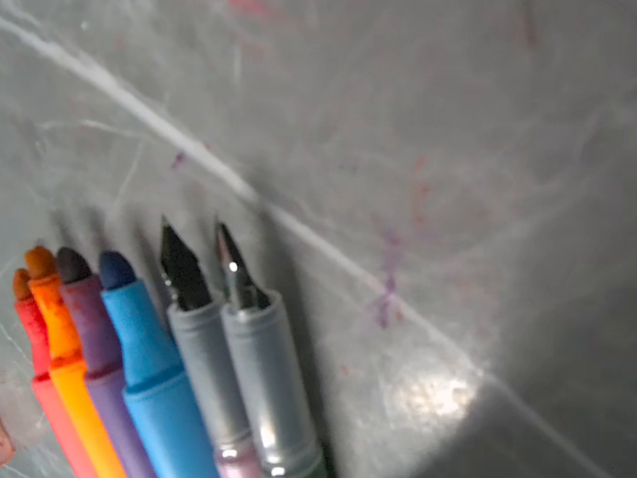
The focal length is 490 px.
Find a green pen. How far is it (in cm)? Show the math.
Pixel: (251, 314)
Edges: (254, 434), (311, 419)
Apparent size = sqrt((311 - 254)**2 + (434 - 419)**2) = 59 px
Real size ~ 1.0 cm
Distance from the camera = focal length * real size / apparent size = 490 * 1.0 / 59 = 8.3 cm
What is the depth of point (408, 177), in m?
0.064
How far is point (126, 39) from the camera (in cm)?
8.2
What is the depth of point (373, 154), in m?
0.065
